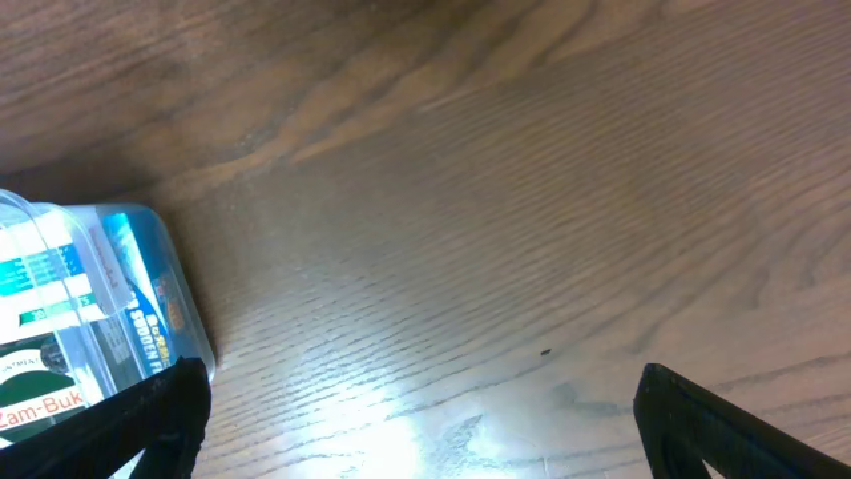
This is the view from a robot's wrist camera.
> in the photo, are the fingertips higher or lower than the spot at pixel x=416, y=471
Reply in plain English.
The fingertips are higher in the photo.
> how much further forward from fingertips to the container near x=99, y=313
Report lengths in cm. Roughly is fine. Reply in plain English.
In the gripper's forward direction, the gap from the tips to the container measures 9 centimetres.
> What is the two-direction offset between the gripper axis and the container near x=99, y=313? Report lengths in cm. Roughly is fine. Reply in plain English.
Aligning the claw with the container near x=99, y=313 in the gripper's frame takes 15 centimetres to the left and 4 centimetres down.
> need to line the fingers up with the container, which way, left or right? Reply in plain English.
The container is positioned to the gripper's left.
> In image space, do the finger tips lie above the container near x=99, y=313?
No.
